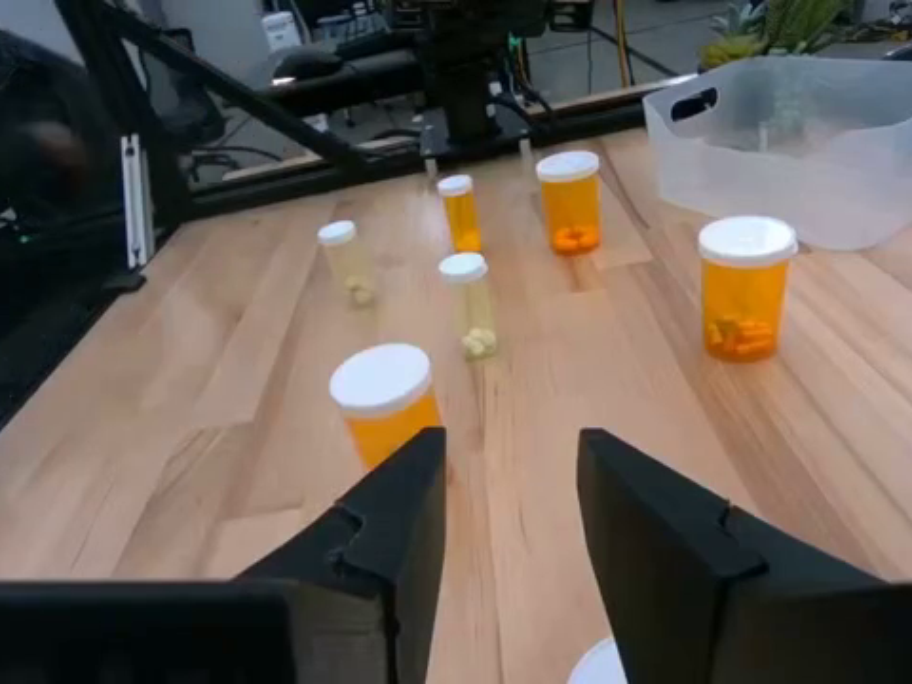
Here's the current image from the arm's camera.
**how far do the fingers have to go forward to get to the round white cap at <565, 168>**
Something like 36.0 centimetres.

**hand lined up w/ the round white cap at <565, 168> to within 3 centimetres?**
No

